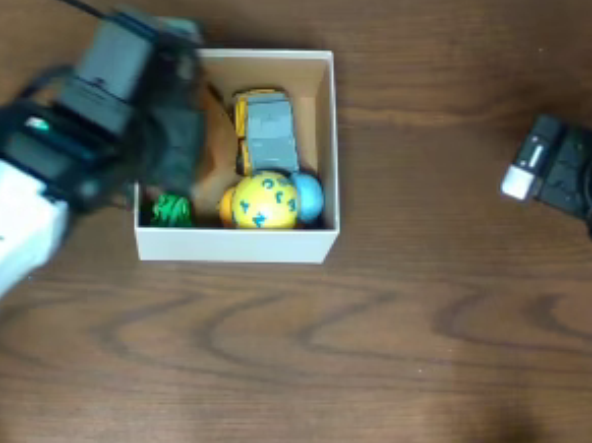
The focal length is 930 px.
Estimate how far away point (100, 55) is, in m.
0.58
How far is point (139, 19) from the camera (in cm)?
57.4
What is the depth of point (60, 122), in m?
0.55
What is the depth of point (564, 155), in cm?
70.4
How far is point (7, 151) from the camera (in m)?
0.53
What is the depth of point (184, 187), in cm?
70.1
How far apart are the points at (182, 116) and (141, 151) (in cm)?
6.4
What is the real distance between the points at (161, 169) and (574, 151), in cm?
31.3
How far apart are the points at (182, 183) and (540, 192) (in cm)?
27.2
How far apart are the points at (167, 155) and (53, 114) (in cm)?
15.9
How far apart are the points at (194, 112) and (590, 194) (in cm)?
29.6
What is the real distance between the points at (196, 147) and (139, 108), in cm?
9.9
